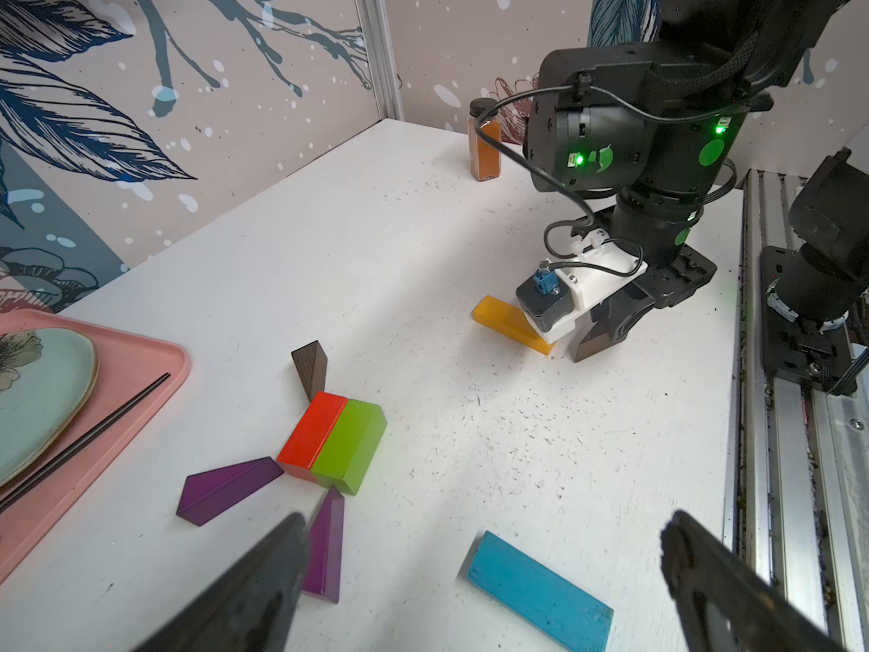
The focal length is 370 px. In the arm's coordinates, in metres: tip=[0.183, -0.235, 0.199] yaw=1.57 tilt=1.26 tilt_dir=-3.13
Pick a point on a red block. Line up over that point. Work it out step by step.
Red block: at (297, 458)
Spot straight below the gripper: (496, 636)
Error right in the picture: about -0.148 m
Error up in the picture: about 0.095 m
Picture right, in the arm's axes = (cos(yaw), sin(yaw)) = (cos(1.57), sin(1.57)) = (0.001, 1.000)
Picture up, in the arm's axes = (-sin(yaw), cos(yaw)) = (-1.000, 0.001)
Move = error right * picture right + error up * picture up = -0.148 * (0.001, 1.000) + 0.095 * (-1.000, 0.001) = (-0.095, -0.148) m
Goal = tip + move = (0.183, -0.235) + (-0.095, -0.148) = (0.088, -0.383) m
Length of the move = sqrt((-0.095)^2 + (-0.148)^2) = 0.176 m
Already lined up (within 0.02 m)? 0.176 >= 0.02, so no
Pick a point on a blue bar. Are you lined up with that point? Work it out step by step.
Blue bar: at (561, 609)
Spot straight below the gripper: (496, 636)
Error right in the picture: about 0.041 m
Error up in the picture: about 0.010 m
Picture right, in the arm's axes = (cos(yaw), sin(yaw)) = (cos(1.57), sin(1.57)) = (0.001, 1.000)
Picture up, in the arm's axes = (-sin(yaw), cos(yaw)) = (-1.000, 0.001)
Move = error right * picture right + error up * picture up = 0.041 * (0.001, 1.000) + 0.010 * (-1.000, 0.001) = (-0.010, 0.041) m
Goal = tip + move = (0.183, -0.235) + (-0.010, 0.041) = (0.173, -0.194) m
Length of the move = sqrt((-0.010)^2 + 0.041^2) = 0.042 m
Lined up (within 0.02 m)? 0.042 >= 0.02, so no
